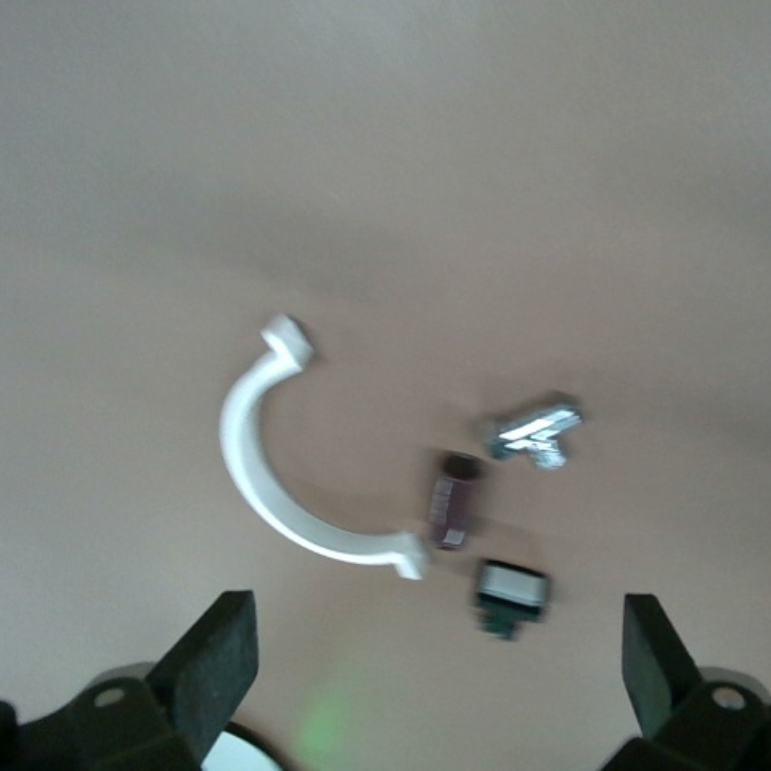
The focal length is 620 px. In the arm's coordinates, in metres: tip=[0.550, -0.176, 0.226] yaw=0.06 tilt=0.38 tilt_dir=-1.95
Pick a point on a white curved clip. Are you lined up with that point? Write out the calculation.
White curved clip: at (400, 550)
Where the gripper would land: (524, 338)
Error right in the image ≈ -0.085 m
Error up in the image ≈ -0.156 m
Image right, in the arm's axes = (cos(yaw), sin(yaw)) = (cos(0.06), sin(0.06)) = (0.998, 0.060)
Image up, in the arm's axes = (-sin(yaw), cos(yaw)) = (-0.060, 0.998)
Move = error right · image right + error up · image up = -0.085 · (0.998, 0.060) + (-0.156) · (-0.060, 0.998) = (-0.075, -0.161) m
Target = tip + move = (0.550, -0.176) + (-0.075, -0.161) = (0.475, -0.337) m
Length of the move = √((-0.075)² + (-0.161)²) = 0.178 m
Lined up (within 0.02 m)? 0.178 ≥ 0.02, so no
